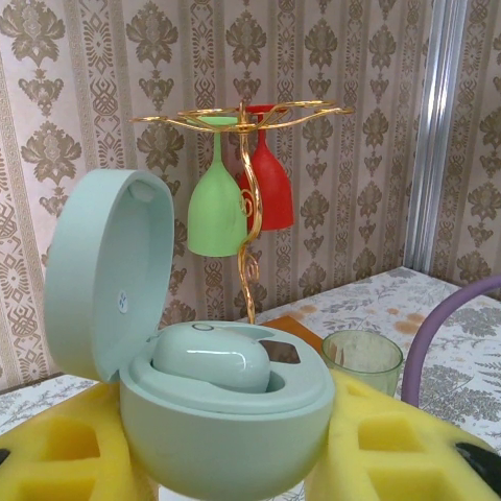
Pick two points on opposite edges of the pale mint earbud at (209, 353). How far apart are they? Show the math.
Actual span: about 2.3 cm
Edges: (157, 341), (270, 369)
Apparent span = sqrt((270 - 157)^2 + (369 - 341)^2) = 116 px
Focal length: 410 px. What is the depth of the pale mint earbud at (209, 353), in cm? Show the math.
Depth = focal length * actual span / apparent span = 410 * 2.3 / 116 = 8.1 cm
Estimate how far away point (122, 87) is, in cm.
51.4
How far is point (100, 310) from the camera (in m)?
0.075
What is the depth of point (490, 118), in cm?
72.4
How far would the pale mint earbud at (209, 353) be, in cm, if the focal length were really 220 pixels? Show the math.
Depth = focal length * actual span / apparent span = 220 * 2.3 / 116 = 4.4 cm
